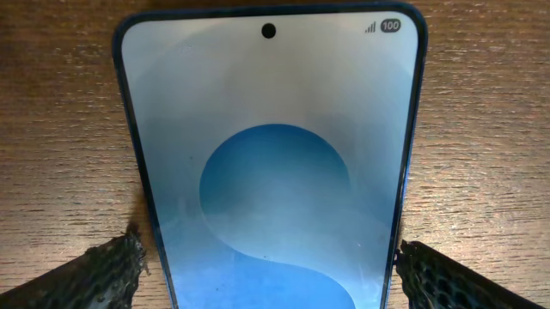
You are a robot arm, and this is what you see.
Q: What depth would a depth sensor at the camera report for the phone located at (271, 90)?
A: 7.3 cm
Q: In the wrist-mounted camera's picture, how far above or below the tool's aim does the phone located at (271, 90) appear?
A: Up: 5.5 cm
